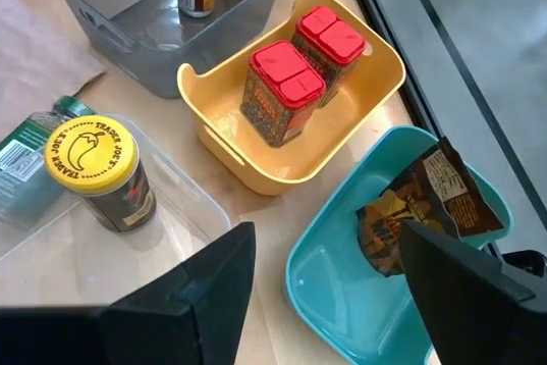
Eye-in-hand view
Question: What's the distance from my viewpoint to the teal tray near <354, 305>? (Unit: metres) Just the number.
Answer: 0.312

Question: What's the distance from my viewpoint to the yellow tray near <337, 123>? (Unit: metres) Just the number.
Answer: 0.384

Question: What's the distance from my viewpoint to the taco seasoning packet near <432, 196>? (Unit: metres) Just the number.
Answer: 0.234

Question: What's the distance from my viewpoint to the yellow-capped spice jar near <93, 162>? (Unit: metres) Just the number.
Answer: 0.192

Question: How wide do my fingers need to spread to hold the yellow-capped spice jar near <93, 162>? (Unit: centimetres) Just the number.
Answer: 4.4

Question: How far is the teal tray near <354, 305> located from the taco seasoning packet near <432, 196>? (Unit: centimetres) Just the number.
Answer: 13.8

